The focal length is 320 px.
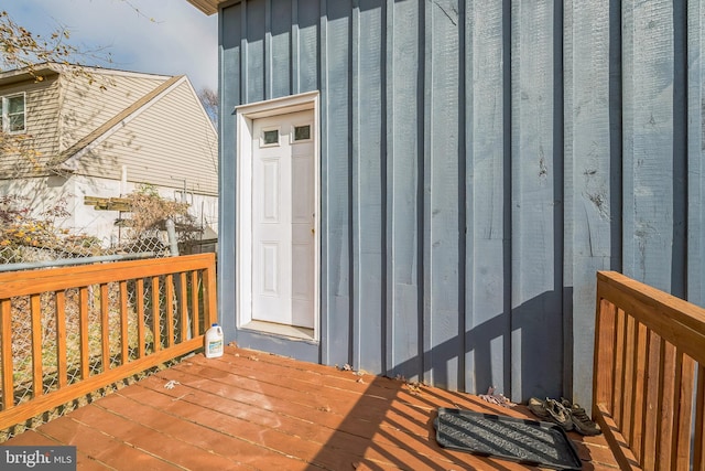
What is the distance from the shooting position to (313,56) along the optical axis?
269 centimetres

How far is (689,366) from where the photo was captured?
41.6 inches

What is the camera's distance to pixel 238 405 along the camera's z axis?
2.05m

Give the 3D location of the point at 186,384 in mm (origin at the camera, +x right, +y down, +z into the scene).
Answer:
(-1218, 1092, 2338)

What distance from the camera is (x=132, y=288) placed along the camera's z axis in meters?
4.81

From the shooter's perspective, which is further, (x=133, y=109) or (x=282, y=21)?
(x=133, y=109)

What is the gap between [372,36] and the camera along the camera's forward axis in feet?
8.10

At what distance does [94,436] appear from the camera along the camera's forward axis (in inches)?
68.6

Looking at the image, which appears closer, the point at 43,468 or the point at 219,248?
the point at 43,468

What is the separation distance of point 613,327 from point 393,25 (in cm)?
246

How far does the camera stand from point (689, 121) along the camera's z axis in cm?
176

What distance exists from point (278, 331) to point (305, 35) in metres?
2.58

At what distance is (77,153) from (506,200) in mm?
8321

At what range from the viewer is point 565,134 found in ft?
6.49

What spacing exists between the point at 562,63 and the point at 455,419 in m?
2.29

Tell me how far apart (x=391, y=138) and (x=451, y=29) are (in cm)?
84

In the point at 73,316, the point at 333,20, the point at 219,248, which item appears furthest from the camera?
the point at 73,316

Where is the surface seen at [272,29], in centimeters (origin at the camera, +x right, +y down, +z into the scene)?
(-71, -184, 285)

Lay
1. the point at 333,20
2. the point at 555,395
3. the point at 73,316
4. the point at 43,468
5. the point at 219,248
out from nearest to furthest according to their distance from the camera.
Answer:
the point at 43,468 → the point at 555,395 → the point at 333,20 → the point at 219,248 → the point at 73,316

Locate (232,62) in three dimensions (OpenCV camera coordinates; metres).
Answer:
(-1.15, -1.66, 3.05)

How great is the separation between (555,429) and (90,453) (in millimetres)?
2472

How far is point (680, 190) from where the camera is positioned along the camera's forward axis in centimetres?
179

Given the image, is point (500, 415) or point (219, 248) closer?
point (500, 415)
